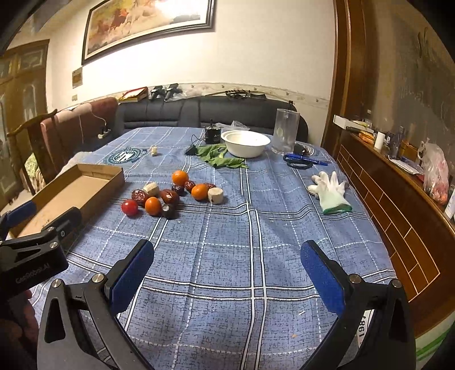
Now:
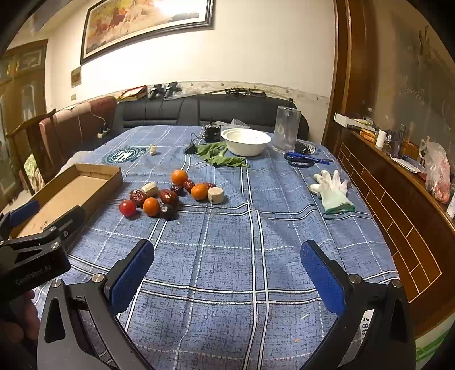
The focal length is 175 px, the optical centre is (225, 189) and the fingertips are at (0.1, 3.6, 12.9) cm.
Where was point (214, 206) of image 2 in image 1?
[214, 206]
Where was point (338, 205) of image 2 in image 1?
[336, 205]
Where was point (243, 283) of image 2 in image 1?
[242, 280]
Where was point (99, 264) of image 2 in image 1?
[101, 261]
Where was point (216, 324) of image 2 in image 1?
[215, 319]
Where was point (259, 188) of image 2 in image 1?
[258, 188]
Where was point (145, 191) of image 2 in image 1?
[147, 191]
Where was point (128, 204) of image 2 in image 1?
[130, 203]
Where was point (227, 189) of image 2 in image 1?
[227, 190]
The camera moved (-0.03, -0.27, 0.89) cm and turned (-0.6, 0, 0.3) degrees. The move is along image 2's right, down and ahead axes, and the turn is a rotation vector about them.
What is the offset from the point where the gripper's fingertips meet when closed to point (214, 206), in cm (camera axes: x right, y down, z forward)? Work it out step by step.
Match in image 1: (214, 206)
Lens distortion: small
Without the rotation = (214, 206) rotated by (0.6, 0, -0.3) degrees = (214, 204)
Disparity in y = 204 − 206 = -2 px, too small to triangulate
Estimated depth ≈ 30.9 cm
Right of the camera ≈ -2.1 cm
Down from the camera ≈ 2.9 cm
From the fingertips = (right, down, depth) − fingertips = (-2.1, 2.9, 30.9) − (0.1, 3.6, 12.9) = (-2.2, -0.7, 18.0) cm
If I closed now, would that point be between the fingertips? no
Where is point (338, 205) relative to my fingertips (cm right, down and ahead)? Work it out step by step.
Match in image 1: (336, 205)
Lens distortion: too large to triangulate
Estimated depth ≈ 28.8 cm
Right of the camera ≈ 21.9 cm
Down from the camera ≈ 3.1 cm
From the fingertips = (right, down, depth) − fingertips = (21.9, 3.1, 28.8) − (0.1, 3.6, 12.9) = (21.8, -0.5, 15.9) cm
If I closed now, would that point be between the fingertips? no
